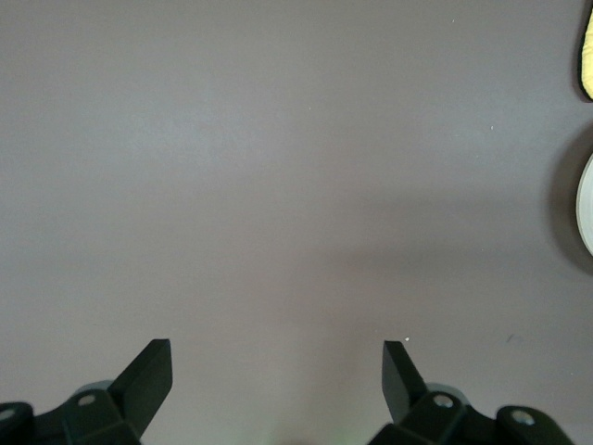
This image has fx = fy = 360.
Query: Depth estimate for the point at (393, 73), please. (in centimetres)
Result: 57.7 centimetres
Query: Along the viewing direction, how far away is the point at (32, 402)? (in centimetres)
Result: 69.1 centimetres
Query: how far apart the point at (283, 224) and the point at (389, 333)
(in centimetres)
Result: 27.8 centimetres
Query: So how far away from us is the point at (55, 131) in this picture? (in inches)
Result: 23.7 inches
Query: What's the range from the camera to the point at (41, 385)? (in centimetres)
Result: 68.4 centimetres
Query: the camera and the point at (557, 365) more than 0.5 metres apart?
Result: Yes
